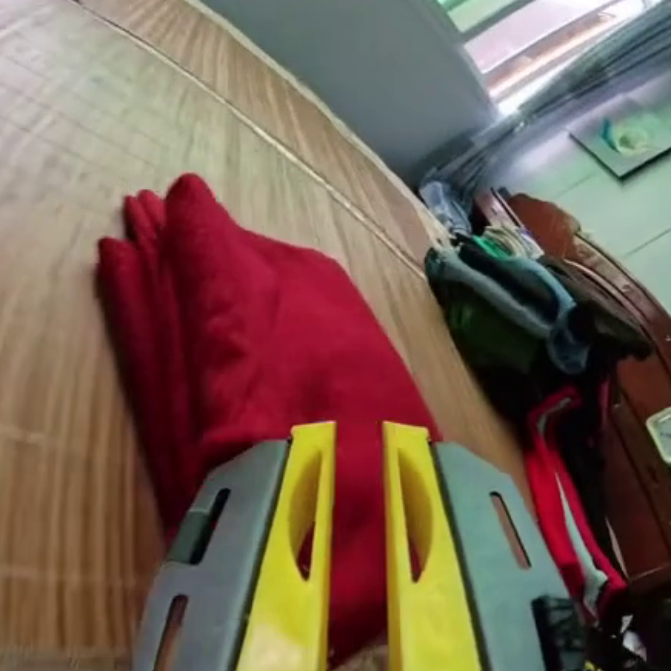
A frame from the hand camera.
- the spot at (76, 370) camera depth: 25.4 cm
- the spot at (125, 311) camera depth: 28.1 cm
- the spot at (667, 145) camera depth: 202.9 cm
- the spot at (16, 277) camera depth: 25.4 cm
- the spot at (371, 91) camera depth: 234.6 cm
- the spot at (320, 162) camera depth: 107.5 cm
